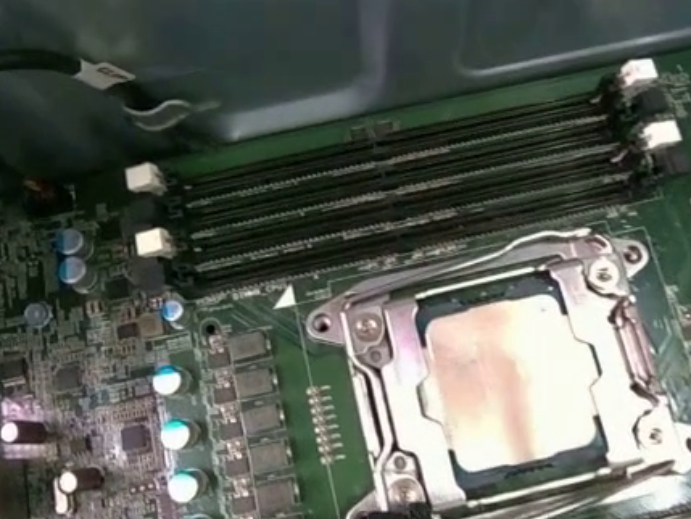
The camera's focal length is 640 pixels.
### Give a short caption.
Computer motherboard with CPU and memory slots

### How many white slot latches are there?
Four white latches

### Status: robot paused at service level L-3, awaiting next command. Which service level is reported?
The reported service level is L-3.

### what depth is the surface at <285, 503> at
Give it in cm. Just the number.
16.5

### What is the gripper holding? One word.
Nothing

### Is it the case that the surface at <194, 307> is closer to the camera than the surface at <124, 52>? Answer yes or no.
no

### Distance between the surface at <285, 503> and the spot @ <392, 381> please
Give it in cm. Just the number.
4.3

### How far away from the viewer does the surface at <484, 231> sit? Give it in cm. Just the number.
19.0

